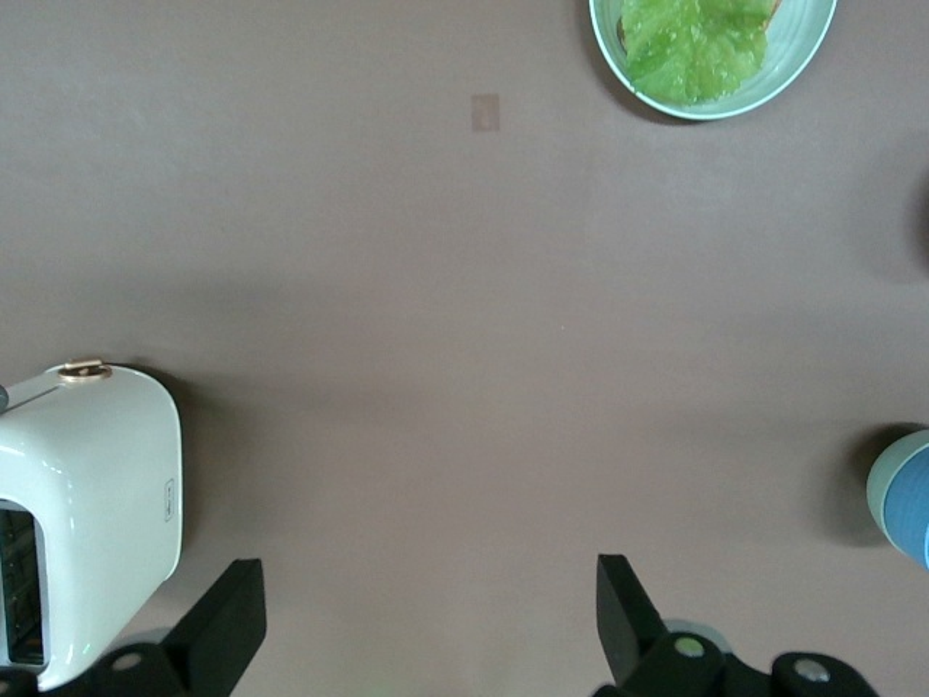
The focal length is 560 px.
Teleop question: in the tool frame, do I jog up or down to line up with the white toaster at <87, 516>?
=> down
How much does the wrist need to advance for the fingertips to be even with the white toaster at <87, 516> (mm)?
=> 239 millimetres
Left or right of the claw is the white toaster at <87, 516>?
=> left
